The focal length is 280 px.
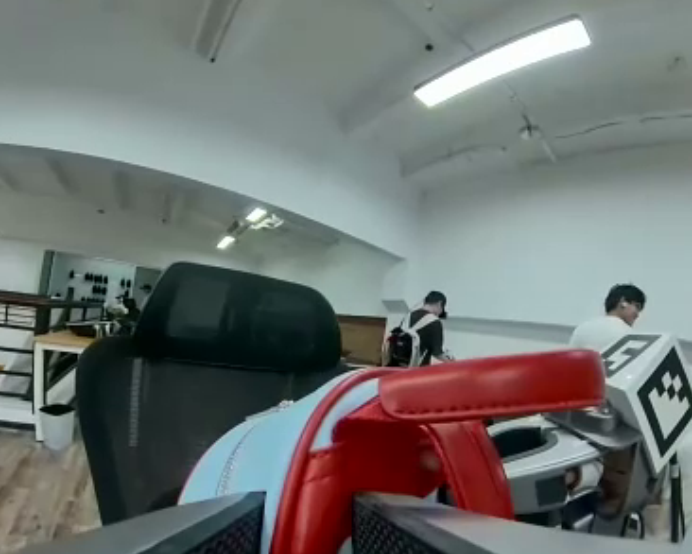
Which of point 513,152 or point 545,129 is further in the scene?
point 513,152

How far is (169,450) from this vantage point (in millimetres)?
345

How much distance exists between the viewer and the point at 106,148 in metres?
1.806

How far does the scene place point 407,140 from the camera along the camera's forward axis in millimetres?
3269

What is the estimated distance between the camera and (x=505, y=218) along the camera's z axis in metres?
2.860

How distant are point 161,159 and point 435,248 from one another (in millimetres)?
2909

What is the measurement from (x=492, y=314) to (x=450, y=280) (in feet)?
2.016

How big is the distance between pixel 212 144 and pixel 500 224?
2809 mm

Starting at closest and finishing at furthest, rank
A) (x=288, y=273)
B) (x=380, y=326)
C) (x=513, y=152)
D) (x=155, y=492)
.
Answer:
(x=155, y=492) < (x=513, y=152) < (x=380, y=326) < (x=288, y=273)

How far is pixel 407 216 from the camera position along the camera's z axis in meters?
3.624

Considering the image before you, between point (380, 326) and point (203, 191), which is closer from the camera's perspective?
point (203, 191)

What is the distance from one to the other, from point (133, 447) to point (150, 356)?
0.150 meters

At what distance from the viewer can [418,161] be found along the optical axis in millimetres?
3457

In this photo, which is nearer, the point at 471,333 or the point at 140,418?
the point at 140,418

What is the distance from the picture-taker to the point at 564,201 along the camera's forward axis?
2.449 m

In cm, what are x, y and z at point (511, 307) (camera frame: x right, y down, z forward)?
(160.7, 23.0, 261.6)

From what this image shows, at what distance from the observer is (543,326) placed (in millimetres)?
2389

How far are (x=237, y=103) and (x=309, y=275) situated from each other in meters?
3.255

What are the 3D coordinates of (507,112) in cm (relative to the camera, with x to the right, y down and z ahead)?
(146.9, -157.0, 244.6)

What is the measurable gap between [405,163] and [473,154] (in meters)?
0.905

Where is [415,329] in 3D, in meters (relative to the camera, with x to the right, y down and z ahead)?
(0.571, 0.418, 2.302)

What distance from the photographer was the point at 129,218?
16.569ft

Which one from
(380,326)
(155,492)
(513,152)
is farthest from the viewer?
(380,326)
